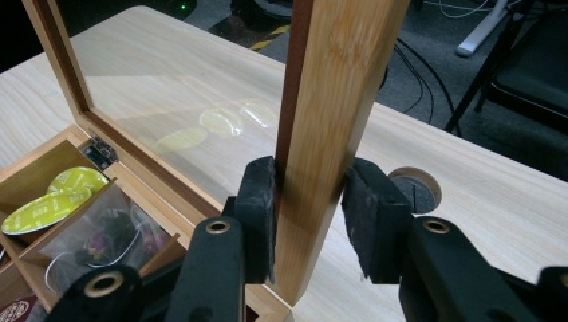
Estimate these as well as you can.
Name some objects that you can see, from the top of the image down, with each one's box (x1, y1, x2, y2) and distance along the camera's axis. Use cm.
1. black chair: [445, 0, 568, 133], 64.5 cm
2. clear plastic packet: [40, 184, 169, 295], 19.0 cm

